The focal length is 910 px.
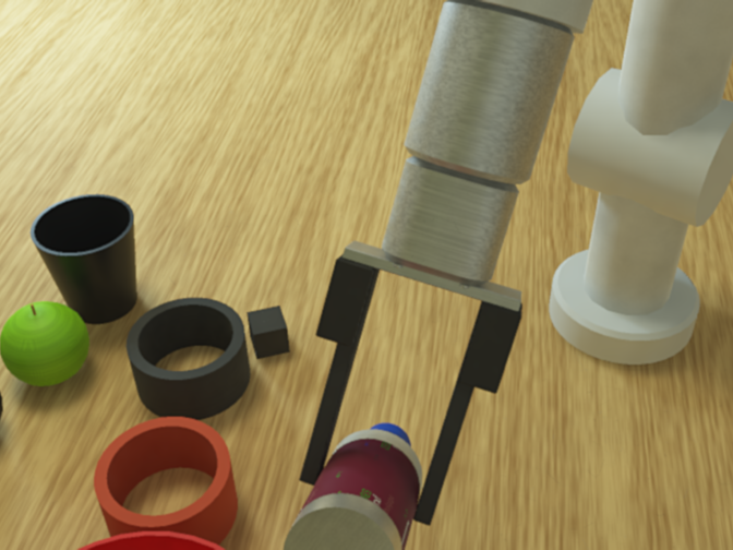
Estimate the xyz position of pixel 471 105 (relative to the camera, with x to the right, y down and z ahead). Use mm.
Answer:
(47, -76, 410)

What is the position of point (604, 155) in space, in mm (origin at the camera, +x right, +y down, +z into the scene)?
(173, -87, 664)

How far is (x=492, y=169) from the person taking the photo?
0.417 metres

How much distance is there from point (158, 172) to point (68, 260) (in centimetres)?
26.7

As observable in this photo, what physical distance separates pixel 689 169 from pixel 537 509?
0.852ft

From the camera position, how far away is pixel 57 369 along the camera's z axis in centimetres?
71.4

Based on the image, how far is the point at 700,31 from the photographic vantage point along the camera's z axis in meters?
0.588

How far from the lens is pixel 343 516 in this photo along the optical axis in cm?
41.3

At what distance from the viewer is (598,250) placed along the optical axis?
73.5 centimetres

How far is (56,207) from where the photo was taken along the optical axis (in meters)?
0.788

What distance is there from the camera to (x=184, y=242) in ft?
2.918

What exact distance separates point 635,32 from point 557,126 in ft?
1.403

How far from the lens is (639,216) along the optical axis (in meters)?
0.688

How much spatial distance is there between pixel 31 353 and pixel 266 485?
0.703 feet

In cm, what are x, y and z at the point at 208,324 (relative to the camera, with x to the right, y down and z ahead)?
(-13.3, 4.2, 76.0)

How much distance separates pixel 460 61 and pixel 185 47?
0.880 m

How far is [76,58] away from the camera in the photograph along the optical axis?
3.932 ft

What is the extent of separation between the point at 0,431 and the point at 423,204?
0.446 metres
